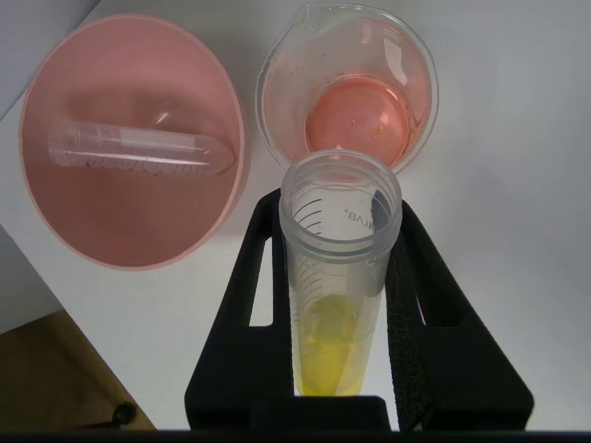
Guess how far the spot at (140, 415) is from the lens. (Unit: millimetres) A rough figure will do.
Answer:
Approx. 1277 millimetres.
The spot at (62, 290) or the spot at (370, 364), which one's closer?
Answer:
The spot at (370, 364).
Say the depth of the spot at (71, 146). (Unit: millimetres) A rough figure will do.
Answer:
Approx. 253 millimetres.
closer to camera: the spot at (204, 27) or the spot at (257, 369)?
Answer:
The spot at (257, 369).
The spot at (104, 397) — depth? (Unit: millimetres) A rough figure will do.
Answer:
Approx. 1320 millimetres.
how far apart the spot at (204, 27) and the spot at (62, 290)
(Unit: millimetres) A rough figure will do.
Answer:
Approx. 254 millimetres.
